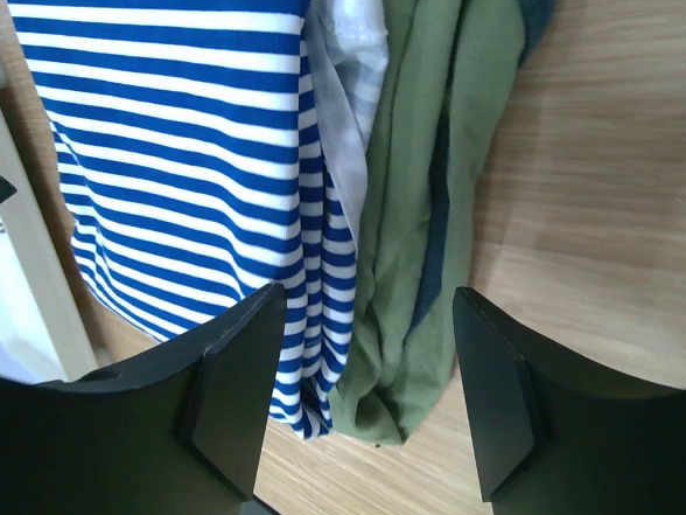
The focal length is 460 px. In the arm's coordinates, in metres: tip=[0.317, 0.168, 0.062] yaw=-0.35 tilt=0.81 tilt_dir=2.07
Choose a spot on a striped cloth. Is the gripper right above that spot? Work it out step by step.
Striped cloth: at (169, 64)
Where the gripper would land: (431, 257)
Error right in the image ≈ -0.061 m
Error up in the image ≈ 0.070 m
Image right, in the arm's axes = (cos(yaw), sin(yaw)) = (cos(-0.35), sin(-0.35)) = (0.939, -0.343)
Image up, in the arm's axes = (-sin(yaw), cos(yaw)) = (0.343, 0.939)
Move = error right × image right + error up × image up = -0.061 × (0.939, -0.343) + 0.070 × (0.343, 0.939) = (-0.033, 0.087) m
New position = tip + move = (0.317, 0.168) + (-0.033, 0.087) = (0.284, 0.255) m
Length of the move = √((-0.033)² + 0.087²) = 0.093 m
Lined up (within 0.02 m)? 0.093 ≥ 0.02, so no
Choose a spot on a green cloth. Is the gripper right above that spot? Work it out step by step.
Green cloth: at (455, 21)
Where the gripper would land: (431, 257)
Error right in the image ≈ 0.009 m
Error up in the image ≈ 0.082 m
Image right, in the arm's axes = (cos(yaw), sin(yaw)) = (cos(-0.35), sin(-0.35)) = (0.939, -0.343)
Image up, in the arm's axes = (-sin(yaw), cos(yaw)) = (0.343, 0.939)
Move = error right × image right + error up × image up = 0.009 × (0.939, -0.343) + 0.082 × (0.343, 0.939) = (0.037, 0.074) m
New position = tip + move = (0.317, 0.168) + (0.037, 0.074) = (0.354, 0.242) m
Length of the move = √(0.037² + 0.074²) = 0.083 m
Lined up (within 0.02 m)? 0.083 ≥ 0.02, so no
